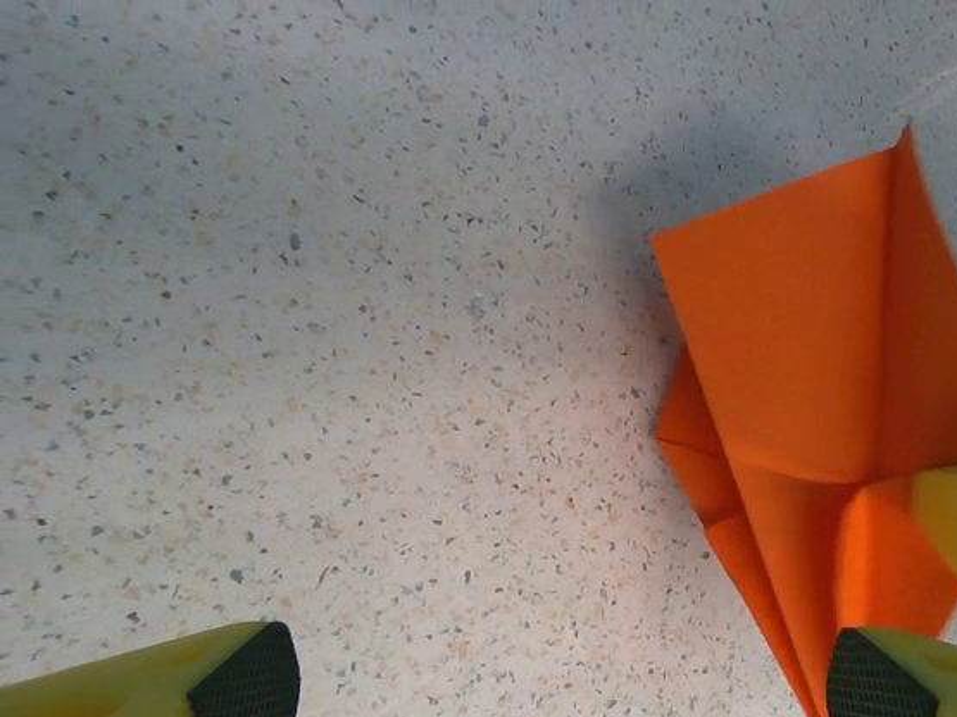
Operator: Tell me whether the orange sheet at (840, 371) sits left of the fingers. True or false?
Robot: false
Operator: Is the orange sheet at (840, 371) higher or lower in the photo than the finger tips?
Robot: Higher.
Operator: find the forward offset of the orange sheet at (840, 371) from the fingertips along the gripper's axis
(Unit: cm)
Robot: About 13.5 cm.
